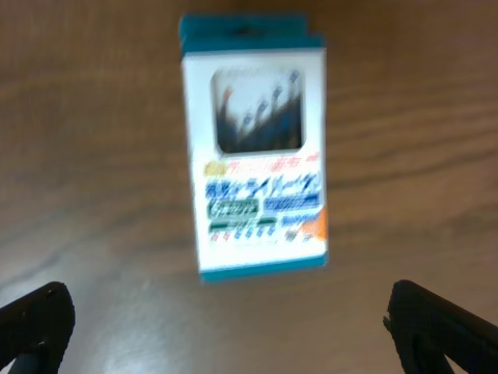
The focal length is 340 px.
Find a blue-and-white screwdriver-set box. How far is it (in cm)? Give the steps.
Position in the image: (253, 62)
Opposite edges: (189, 149), (324, 140)
Apparent size = √((324 - 189)² + (149 - 140)²) = 135 px
True size ≈ 7.4 cm
Depth = focal length · true size / apparent size = 340 · 7.4 / 135 = 18.6 cm
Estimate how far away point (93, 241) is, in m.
0.199
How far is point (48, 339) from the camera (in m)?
0.086
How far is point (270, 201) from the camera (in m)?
0.186
